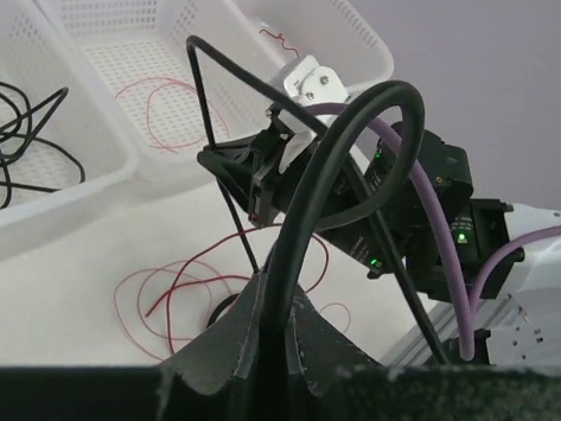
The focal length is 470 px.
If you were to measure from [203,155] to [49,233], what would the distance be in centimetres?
24.2

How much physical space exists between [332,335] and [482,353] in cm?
53.5

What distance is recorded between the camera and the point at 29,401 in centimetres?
3.2

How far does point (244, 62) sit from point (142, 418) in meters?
0.748

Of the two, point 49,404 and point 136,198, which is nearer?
point 49,404

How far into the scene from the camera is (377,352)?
670 millimetres

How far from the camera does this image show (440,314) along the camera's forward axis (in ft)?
2.489

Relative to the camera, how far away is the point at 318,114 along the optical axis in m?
0.326

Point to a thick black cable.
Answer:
(304, 195)

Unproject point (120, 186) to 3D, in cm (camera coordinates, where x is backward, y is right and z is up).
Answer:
(-63.3, -21.8, 3.2)

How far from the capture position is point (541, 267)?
14.29 inches

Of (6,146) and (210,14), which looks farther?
(210,14)

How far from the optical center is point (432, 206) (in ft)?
0.975

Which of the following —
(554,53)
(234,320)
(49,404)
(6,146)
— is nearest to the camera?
(49,404)

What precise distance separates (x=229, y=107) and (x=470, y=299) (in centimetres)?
53.5

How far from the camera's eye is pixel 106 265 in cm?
56.6

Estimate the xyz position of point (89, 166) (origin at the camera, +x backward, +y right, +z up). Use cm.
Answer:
(-59.5, -24.4, 5.6)

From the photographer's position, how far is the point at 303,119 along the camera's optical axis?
0.312 metres
